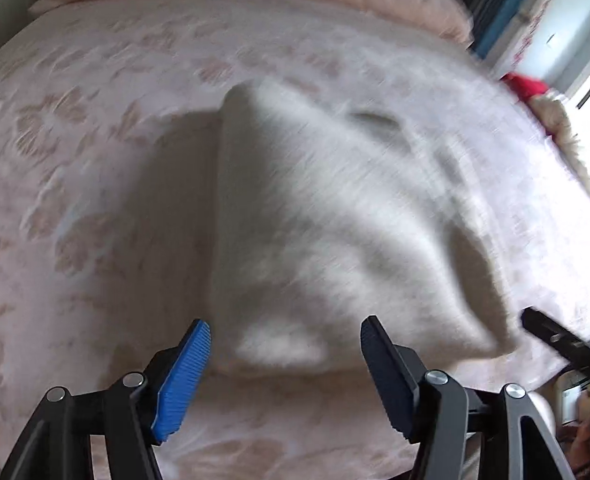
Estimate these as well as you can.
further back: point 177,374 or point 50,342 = Point 50,342
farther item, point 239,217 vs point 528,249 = Point 528,249
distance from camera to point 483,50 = 130 cm
